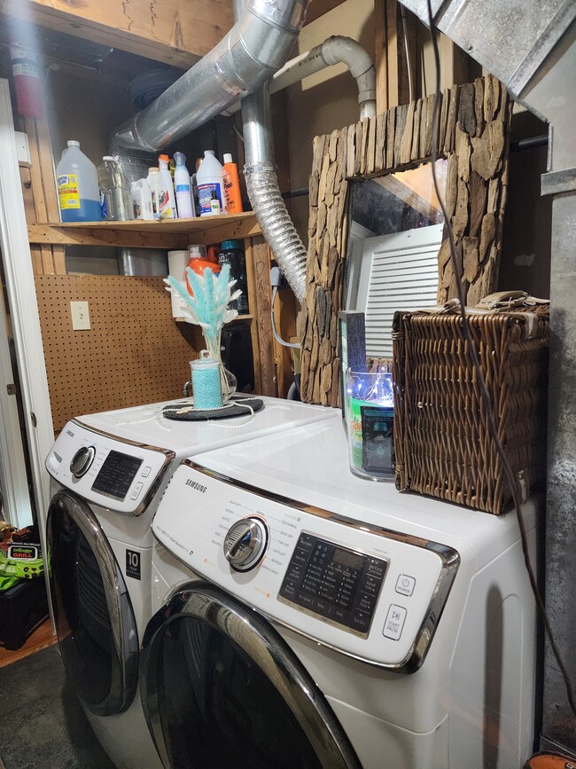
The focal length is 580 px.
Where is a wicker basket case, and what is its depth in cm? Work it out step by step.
Position in the image: (458, 405)
Opposite edges: (460, 503), (488, 297)
Size in the image = sqrt((488 - 460)**2 + (503 - 297)**2) = 208 px
True size ~ 32.3 cm
Depth = focal length * true size / size in the image = 580 * 32.3 / 208 = 90.1 cm
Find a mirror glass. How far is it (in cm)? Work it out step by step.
Position in the image: (393, 248)
Opposite edges: (373, 357), (408, 170)
Size in the image = sqrt((408 - 373)**2 + (357 - 170)**2) = 190 px
True size ~ 46.4 cm
Depth = focal length * true size / size in the image = 580 * 46.4 / 190 = 141.6 cm
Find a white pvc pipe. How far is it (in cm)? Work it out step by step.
Position in the image: (325, 59)
Opposite edges: (224, 113), (373, 68)
Size in the image = sqrt((373 - 224)**2 + (113 - 68)**2) = 156 px
True size ~ 41.0 cm
Depth = focal length * true size / size in the image = 580 * 41.0 / 156 = 152.4 cm
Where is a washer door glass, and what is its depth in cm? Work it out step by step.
Position in the image: (91, 609)
Opposite edges: (65, 492), (114, 712)
Size in the image = sqrt((114 - 65)**2 + (712 - 492)**2) = 225 px
True size ~ 50.8 cm
Depth = focal length * true size / size in the image = 580 * 50.8 / 225 = 131.0 cm
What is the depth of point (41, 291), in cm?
191.0
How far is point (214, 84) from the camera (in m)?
1.603
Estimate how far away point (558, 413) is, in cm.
89.7
